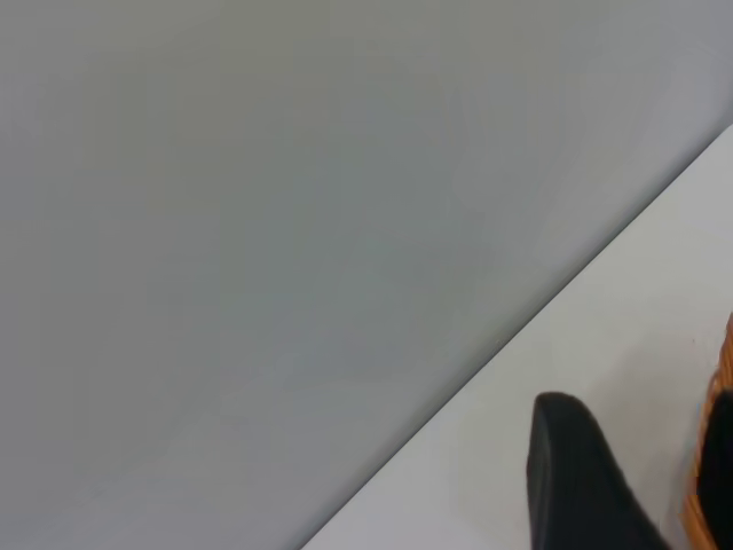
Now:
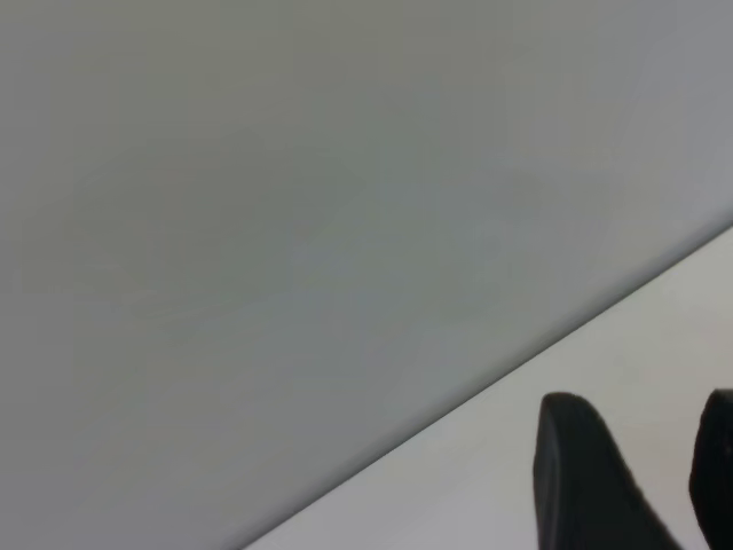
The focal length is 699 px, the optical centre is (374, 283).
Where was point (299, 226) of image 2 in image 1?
[135, 360]
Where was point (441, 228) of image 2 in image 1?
[288, 335]
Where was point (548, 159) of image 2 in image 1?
[378, 254]
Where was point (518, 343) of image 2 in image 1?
[391, 428]
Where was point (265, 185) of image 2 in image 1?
[88, 327]
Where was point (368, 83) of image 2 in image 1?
[180, 213]
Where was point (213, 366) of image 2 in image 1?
[65, 521]
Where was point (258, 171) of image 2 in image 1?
[78, 315]
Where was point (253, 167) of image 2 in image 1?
[72, 312]
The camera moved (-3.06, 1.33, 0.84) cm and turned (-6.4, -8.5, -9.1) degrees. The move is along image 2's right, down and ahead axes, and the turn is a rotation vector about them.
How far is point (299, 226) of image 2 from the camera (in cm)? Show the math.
Same point in image 1: (135, 360)
Lens distortion: small
With the camera's turn undone = (135, 360) rotated by (6.4, 8.5, 9.1) degrees = (244, 251)
Shift in x = 244 − 299 = -55 px
Pixels from centre = 244 − 374 = -130 px
Depth = (focal length × move right − pixels from centre × move ahead) / shift = (699 × (-3.06) − (-130) × 0.84) / (-55) = (-2138.94 − (-109.2)) / (-55) = -2029.74 / (-55) = 36.9 cm
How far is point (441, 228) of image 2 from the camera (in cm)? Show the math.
Same point in image 1: (288, 335)
Lens distortion: small
With the camera's turn undone = (288, 335) rotated by (6.4, 8.5, 9.1) degrees = (391, 251)
Shift in x = 391 − 441 = -50 px
Pixels from centre = 391 − 374 = 17 px
Depth = (focal length × move right − pixels from centre × move ahead) / shift = (699 × (-3.06) − 17 × 0.84) / (-50) = (-2138.94 − 14.28) / (-50) = -2153.22 / (-50) = 43.1 cm
